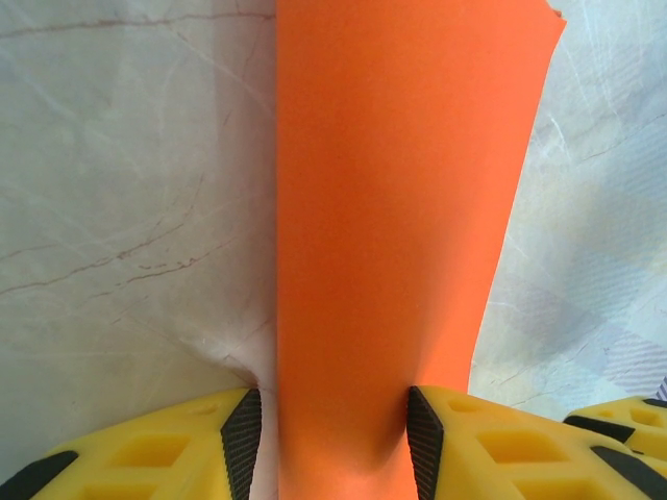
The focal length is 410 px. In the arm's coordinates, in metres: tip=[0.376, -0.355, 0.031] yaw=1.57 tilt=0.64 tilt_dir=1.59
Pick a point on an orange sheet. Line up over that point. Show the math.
Orange sheet: pixel (409, 98)
Spot straight below the gripper: (331, 406)
Error right in the image ≈ 0.019 m
Error up in the image ≈ 0.064 m
Image right, in the arm's axes = (cos(yaw), sin(yaw)) = (cos(1.57), sin(1.57)) = (0.001, 1.000)
Image up, in the arm's axes = (-sin(yaw), cos(yaw)) = (-1.000, 0.001)
Move = error right × image right + error up × image up = 0.019 × (0.001, 1.000) + 0.064 × (-1.000, 0.001) = (-0.064, 0.019) m
Target = tip + move = (0.376, -0.355) + (-0.064, 0.019) = (0.312, -0.336) m
Distance to move = √((-0.064)² + 0.019²) = 0.067 m
Lined up already (within 0.02 m)? 0.067 ≥ 0.02, so no
